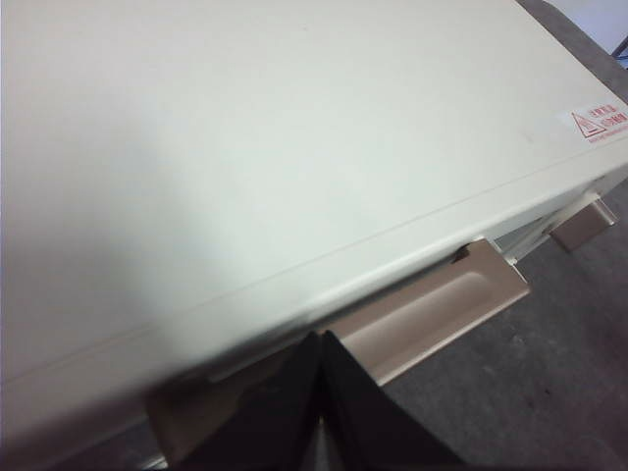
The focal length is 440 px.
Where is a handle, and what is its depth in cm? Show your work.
Pixel: (422, 314)
Edge pixels: (412, 283), (450, 343)
Size in pixels = sqrt((450 - 412)^2 + (343 - 283)^2) = 71 px
True size ≈ 2.3 cm
Depth = focal length * true size / size in pixels = 440 * 2.3 / 71 = 14.3 cm
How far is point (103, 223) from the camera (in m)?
0.129
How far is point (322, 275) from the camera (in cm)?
13.4
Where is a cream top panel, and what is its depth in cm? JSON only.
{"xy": [276, 147], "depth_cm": 15.7}
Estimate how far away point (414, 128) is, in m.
0.180
